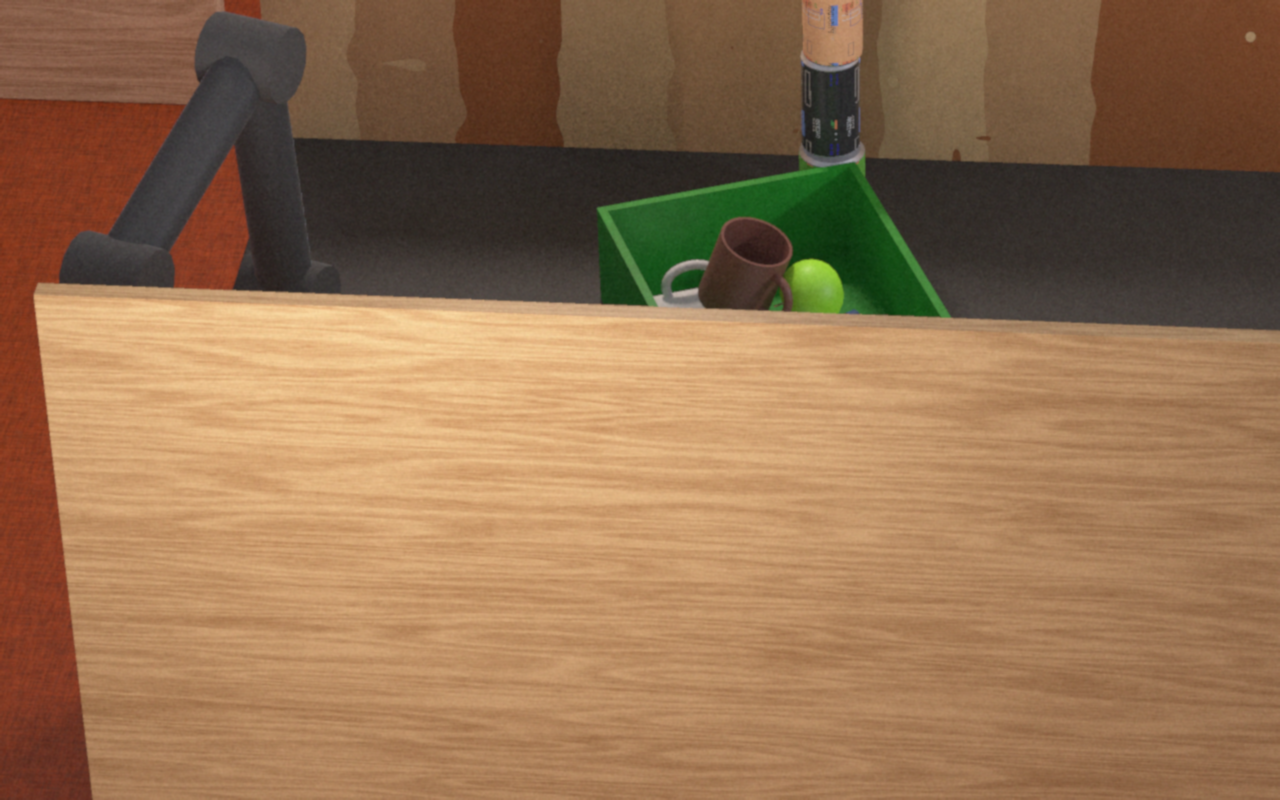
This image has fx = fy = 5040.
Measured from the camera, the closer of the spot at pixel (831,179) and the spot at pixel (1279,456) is the spot at pixel (1279,456).
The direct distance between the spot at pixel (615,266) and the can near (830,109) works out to 0.31 meters.
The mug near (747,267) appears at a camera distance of 5.40 meters.
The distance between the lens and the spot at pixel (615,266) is 5.54 meters.
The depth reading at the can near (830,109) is 5.62 meters.
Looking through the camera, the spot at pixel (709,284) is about 5.44 meters away.
